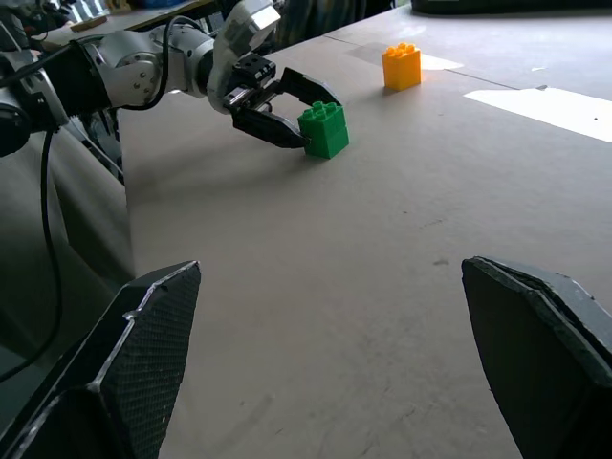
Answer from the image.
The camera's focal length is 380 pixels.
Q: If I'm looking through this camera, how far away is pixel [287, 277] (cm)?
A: 24.6 cm.
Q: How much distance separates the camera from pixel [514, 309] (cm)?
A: 7.4 cm.
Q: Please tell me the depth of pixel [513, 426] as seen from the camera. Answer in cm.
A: 7.4 cm.
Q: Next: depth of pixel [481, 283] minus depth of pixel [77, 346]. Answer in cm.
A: 2.1 cm.
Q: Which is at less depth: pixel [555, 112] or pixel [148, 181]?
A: Pixel [555, 112].
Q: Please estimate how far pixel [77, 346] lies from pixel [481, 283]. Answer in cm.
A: 8.6 cm.
